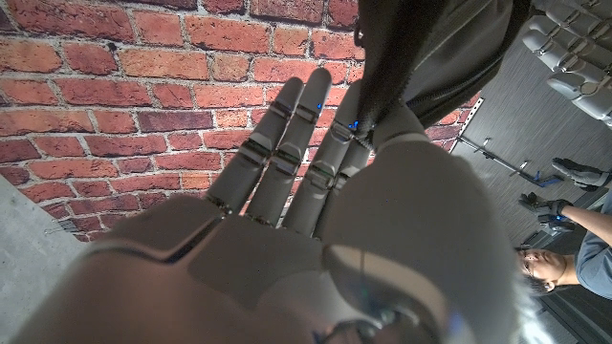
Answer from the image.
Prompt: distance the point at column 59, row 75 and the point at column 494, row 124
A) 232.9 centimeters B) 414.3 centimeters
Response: A

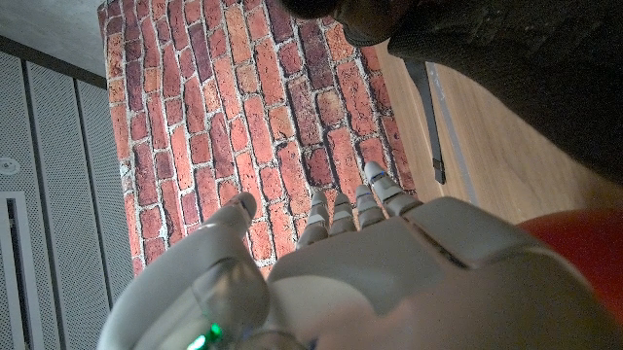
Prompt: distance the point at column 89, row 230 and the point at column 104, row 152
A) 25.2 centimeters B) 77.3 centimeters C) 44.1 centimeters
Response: C

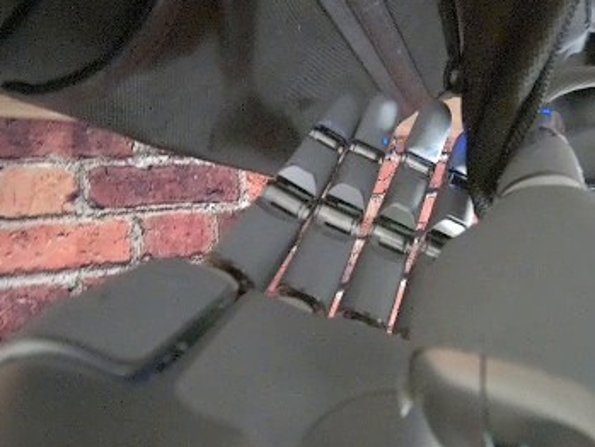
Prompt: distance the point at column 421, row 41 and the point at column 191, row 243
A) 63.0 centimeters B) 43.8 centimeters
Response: B

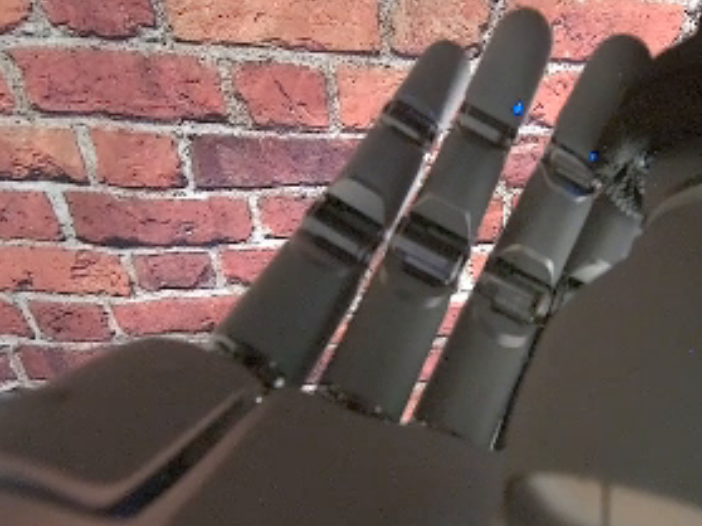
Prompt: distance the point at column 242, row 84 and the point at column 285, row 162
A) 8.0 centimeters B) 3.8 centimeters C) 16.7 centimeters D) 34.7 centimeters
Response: A

